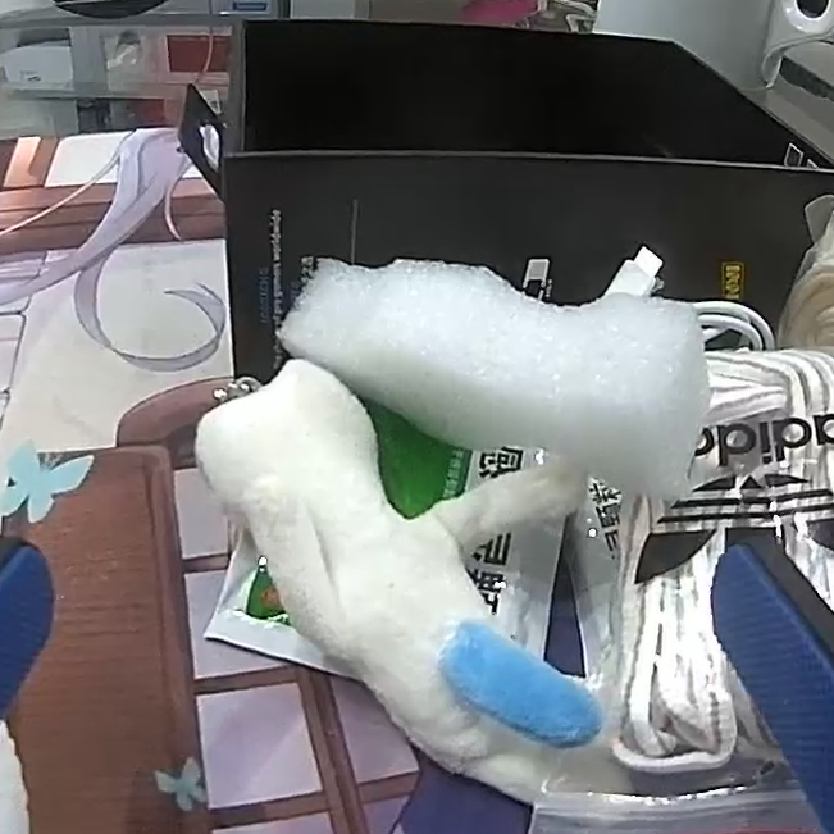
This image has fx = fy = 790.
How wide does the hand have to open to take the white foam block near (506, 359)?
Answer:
1.3 inches
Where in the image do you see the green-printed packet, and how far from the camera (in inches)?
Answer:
(455, 487), 6.8 inches
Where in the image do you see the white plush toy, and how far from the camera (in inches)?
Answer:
(391, 551), 5.7 inches
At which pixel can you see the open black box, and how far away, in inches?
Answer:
(519, 128), 11.7 inches
